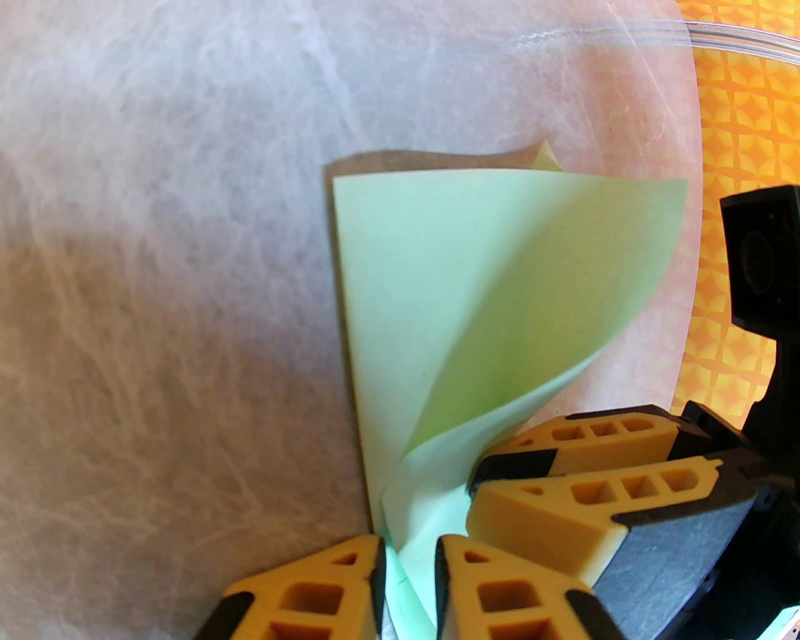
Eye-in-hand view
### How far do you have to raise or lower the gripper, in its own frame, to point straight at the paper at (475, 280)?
up: 0.051 m

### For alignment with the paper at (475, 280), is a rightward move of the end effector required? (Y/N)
Y

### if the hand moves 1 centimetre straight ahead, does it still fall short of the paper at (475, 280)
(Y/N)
Y

